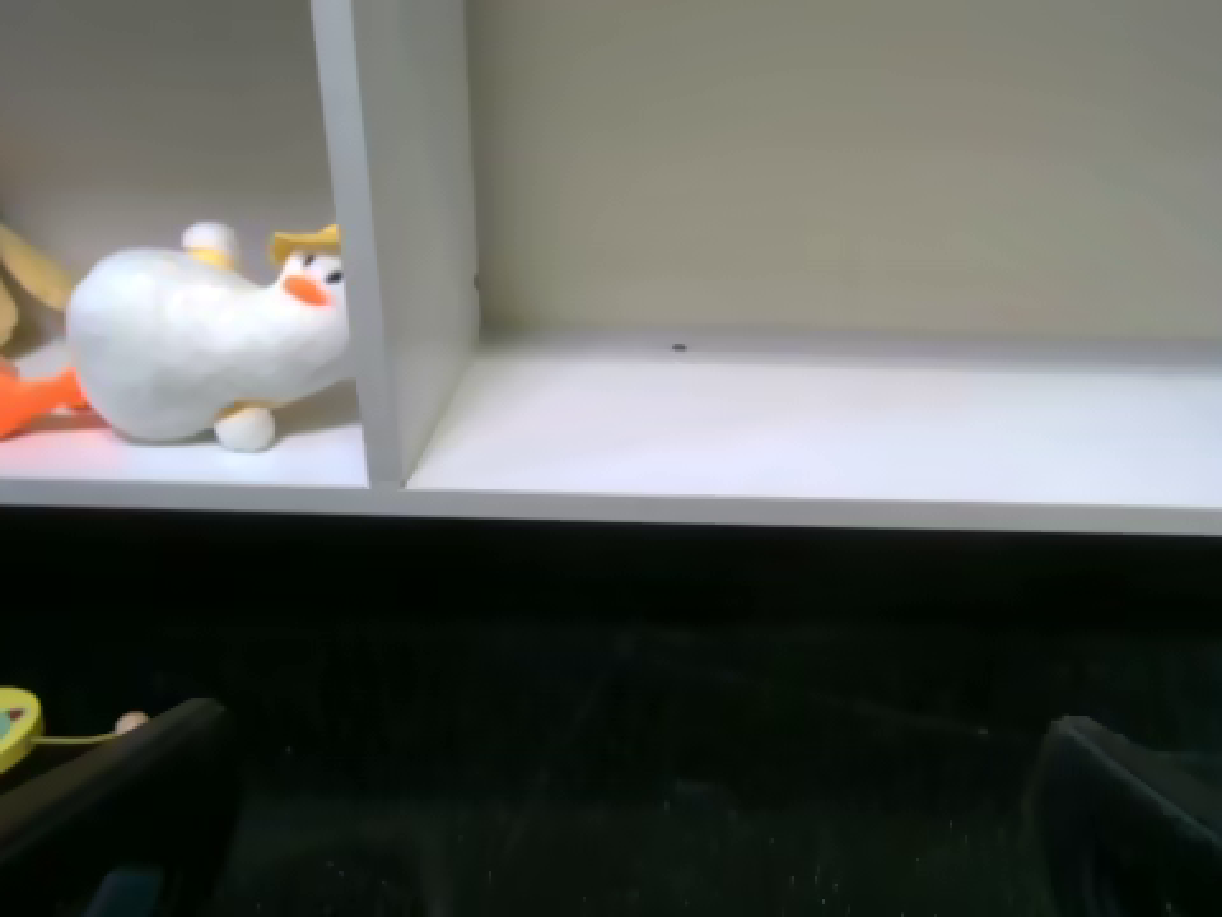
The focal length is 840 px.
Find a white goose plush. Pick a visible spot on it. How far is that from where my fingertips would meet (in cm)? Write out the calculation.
Where the fingertips would meet: at (639, 723), depth ~ 9.9 cm
White goose plush: at (202, 347), depth ~ 31.8 cm
Ahead = object depth - fingertip depth = 31.8 - 9.9 = 21.9 cm
Right of the fingertips ~ -16.7 cm
Down from the fingertips ~ -7.6 cm
Total distance = sqrt(ahead**2 + right**2 + down**2) = sqrt(21.9**2 + (-16.7)**2 + (-7.6)**2) = 28.6 cm
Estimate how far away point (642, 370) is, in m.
0.429
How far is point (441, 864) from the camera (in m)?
0.275
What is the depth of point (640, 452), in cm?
34.7
